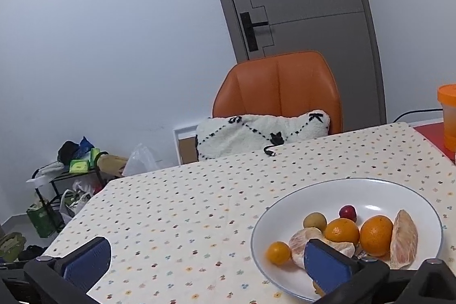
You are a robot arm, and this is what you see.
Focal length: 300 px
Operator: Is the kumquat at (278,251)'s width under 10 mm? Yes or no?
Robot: no
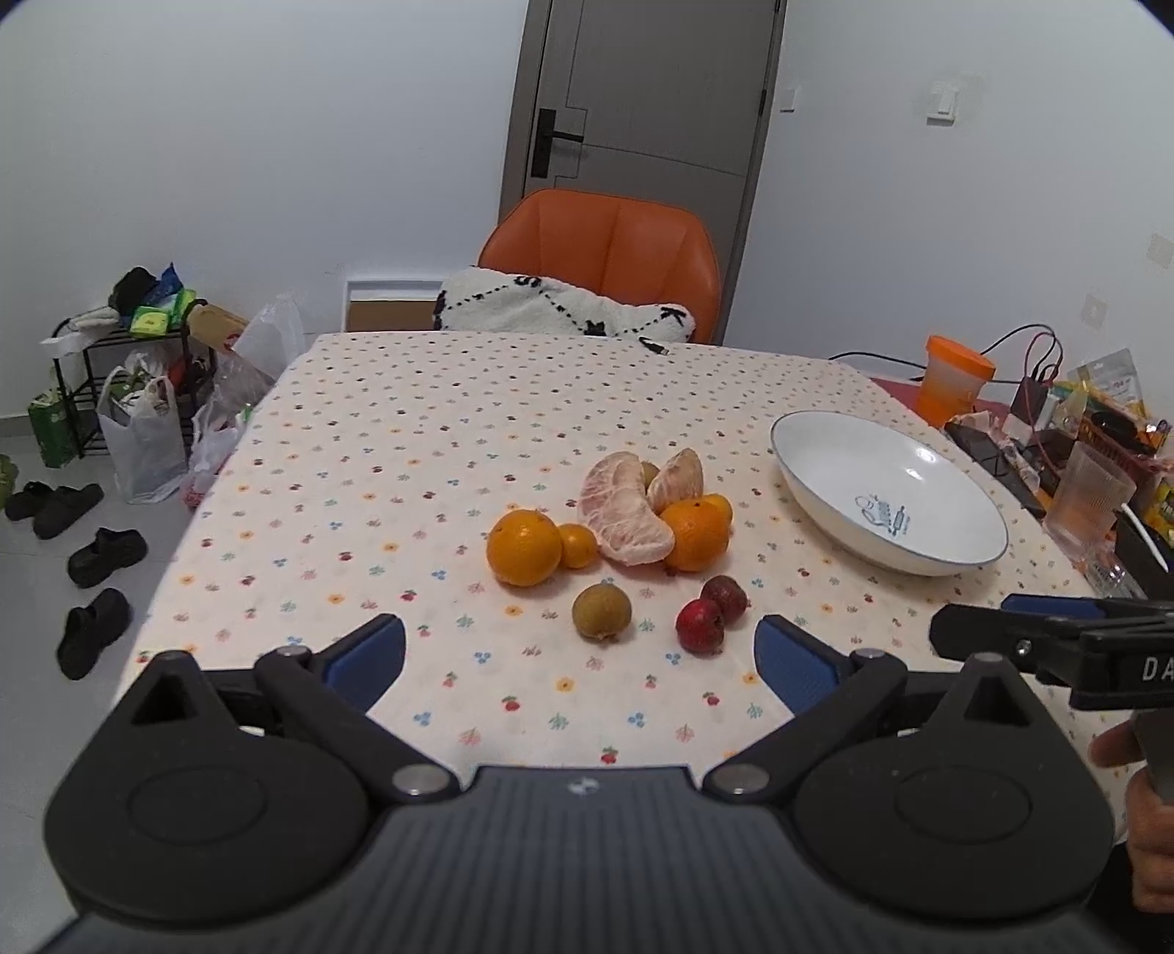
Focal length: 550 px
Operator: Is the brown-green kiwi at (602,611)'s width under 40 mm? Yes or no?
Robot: yes
